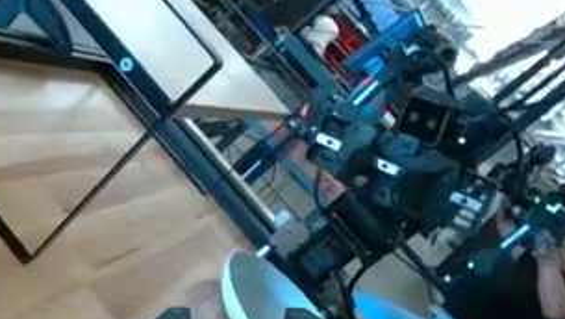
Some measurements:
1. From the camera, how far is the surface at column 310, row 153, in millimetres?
Maybe 654 millimetres.
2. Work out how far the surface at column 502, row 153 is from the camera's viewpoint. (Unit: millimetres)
742 millimetres or so.
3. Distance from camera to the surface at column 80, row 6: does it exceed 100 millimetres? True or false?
true
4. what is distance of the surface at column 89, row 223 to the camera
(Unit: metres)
The depth is 0.469 metres.
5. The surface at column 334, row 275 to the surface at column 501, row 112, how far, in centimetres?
That's roughly 27.3 centimetres.
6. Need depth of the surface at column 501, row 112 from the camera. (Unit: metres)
Somewhere near 0.665 metres.
